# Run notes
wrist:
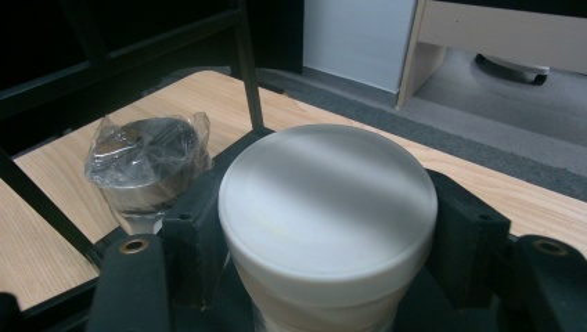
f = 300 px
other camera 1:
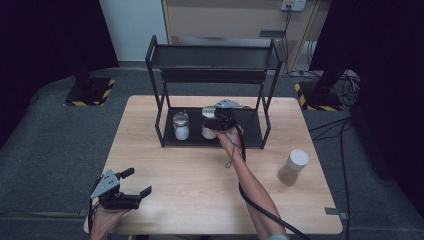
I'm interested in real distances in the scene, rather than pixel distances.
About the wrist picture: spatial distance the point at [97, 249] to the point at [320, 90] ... 1.7 m
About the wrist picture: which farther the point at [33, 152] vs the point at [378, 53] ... the point at [378, 53]
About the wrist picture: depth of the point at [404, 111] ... 1.6 m
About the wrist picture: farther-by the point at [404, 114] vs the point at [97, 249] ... 1.4 m
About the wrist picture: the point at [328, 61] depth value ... 1.7 m
